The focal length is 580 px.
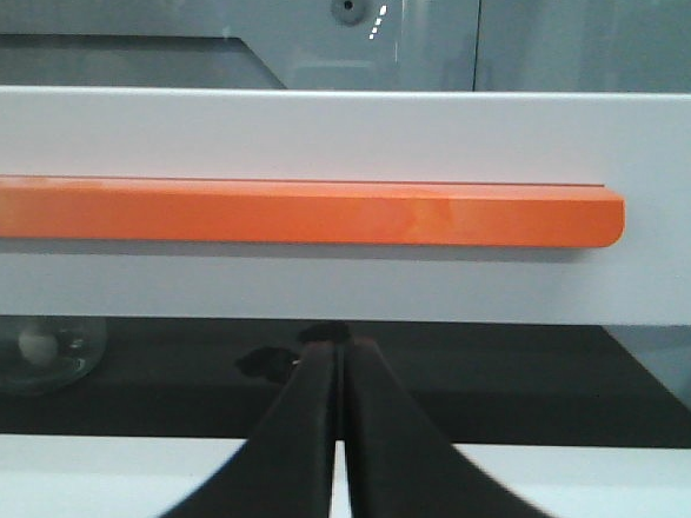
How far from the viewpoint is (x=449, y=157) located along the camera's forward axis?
242 mm

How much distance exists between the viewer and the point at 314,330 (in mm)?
460

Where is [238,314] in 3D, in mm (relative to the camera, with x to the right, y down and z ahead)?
(-48, 25, 262)

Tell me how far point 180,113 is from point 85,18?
0.814 meters

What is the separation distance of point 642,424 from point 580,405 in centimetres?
3.4

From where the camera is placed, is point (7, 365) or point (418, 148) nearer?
point (418, 148)

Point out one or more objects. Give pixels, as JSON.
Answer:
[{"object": "small clear glass jar", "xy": [33, 351]}]

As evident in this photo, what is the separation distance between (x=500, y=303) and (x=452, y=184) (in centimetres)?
5.7

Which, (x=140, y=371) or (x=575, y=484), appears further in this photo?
(x=140, y=371)

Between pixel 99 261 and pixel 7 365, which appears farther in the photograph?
pixel 7 365

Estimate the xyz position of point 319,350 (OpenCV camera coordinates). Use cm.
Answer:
(-0.5, 1.7, 11.0)

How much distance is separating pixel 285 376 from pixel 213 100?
214mm

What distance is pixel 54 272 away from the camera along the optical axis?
254mm

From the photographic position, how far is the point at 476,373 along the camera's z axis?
1.328ft

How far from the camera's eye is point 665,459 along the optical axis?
27.6 cm

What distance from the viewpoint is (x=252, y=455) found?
0.076 m

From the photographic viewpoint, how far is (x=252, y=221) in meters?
0.230

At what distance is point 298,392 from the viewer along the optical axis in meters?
0.092
